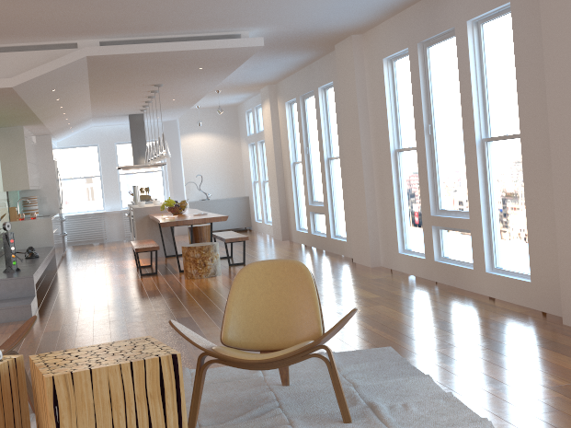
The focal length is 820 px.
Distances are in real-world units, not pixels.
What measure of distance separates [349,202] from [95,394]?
7.16 m

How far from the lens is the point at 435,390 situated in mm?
4304

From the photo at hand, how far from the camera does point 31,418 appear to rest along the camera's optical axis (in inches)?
174

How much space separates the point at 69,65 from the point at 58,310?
2.49 m

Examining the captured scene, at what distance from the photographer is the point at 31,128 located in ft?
43.2

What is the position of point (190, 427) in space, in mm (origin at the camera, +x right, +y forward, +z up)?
(-463, 3981, -1043)

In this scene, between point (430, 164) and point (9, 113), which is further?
point (9, 113)

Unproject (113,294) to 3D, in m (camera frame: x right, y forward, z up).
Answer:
(-1.96, 9.25, -0.91)

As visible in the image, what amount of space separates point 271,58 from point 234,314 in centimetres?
688

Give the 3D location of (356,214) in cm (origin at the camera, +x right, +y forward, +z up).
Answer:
(86, 993, 0)

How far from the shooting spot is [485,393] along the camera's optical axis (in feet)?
13.7

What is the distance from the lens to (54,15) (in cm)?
688

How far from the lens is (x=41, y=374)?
10.5 feet

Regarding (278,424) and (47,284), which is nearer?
(278,424)

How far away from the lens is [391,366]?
488cm

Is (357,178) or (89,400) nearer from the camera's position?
(89,400)

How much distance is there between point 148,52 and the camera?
26.9ft

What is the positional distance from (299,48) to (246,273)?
6.07 m

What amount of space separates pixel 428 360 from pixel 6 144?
933 centimetres

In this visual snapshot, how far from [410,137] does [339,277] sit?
1.70 m

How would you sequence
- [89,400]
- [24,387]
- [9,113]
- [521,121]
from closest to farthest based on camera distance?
[89,400] → [24,387] → [521,121] → [9,113]

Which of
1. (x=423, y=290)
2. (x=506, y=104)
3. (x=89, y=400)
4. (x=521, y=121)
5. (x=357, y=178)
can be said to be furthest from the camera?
(x=357, y=178)

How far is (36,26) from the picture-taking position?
286 inches
